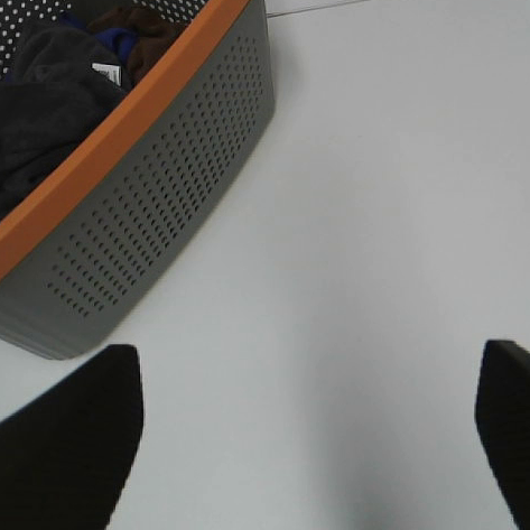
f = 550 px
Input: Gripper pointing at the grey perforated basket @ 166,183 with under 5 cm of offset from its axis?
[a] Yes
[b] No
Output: [b] No
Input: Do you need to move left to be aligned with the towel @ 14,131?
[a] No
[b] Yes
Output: [b] Yes
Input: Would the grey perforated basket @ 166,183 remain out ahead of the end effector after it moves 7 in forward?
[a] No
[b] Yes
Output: [b] Yes
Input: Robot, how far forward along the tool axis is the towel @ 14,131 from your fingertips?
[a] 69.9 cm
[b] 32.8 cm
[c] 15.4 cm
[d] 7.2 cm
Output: [b] 32.8 cm
